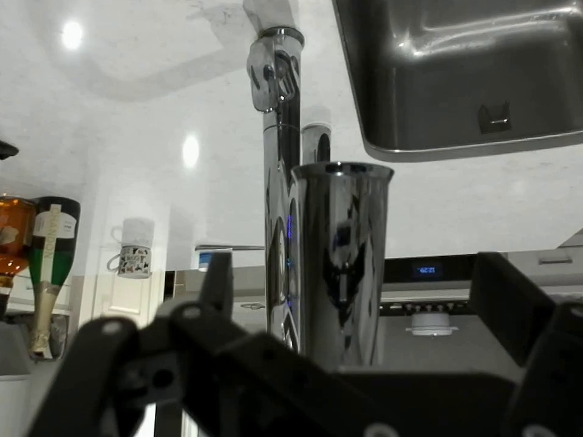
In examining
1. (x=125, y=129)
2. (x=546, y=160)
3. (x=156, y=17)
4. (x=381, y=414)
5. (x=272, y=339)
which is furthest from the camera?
(x=546, y=160)

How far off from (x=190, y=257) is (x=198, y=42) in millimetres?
1094

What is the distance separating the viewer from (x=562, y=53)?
2.519 feet

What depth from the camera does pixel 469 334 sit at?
305.3 cm

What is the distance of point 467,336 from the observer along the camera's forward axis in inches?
120.21

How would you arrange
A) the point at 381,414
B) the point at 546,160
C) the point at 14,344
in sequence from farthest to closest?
the point at 14,344 → the point at 546,160 → the point at 381,414

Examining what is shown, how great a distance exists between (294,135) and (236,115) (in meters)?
0.212

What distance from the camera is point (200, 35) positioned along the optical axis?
473 mm

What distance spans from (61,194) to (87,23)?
1.908 ft

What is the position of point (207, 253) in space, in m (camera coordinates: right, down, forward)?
(-0.276, 0.115, 1.456)

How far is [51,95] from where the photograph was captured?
57.5cm

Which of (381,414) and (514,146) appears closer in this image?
(381,414)

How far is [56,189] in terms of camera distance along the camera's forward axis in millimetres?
905

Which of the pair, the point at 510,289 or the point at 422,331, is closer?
the point at 510,289

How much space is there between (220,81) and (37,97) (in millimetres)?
253

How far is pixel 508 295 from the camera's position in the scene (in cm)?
14.1

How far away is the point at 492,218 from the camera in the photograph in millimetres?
1126

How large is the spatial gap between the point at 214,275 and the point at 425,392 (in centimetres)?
6.9

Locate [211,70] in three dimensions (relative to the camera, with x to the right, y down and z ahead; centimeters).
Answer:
(-9.6, -17.8, 53.2)

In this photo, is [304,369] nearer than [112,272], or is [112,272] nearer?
[304,369]

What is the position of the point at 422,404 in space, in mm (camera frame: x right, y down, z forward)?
(25, 36, 88)

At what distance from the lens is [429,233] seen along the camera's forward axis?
125.5cm

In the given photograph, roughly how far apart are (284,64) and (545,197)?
0.797m
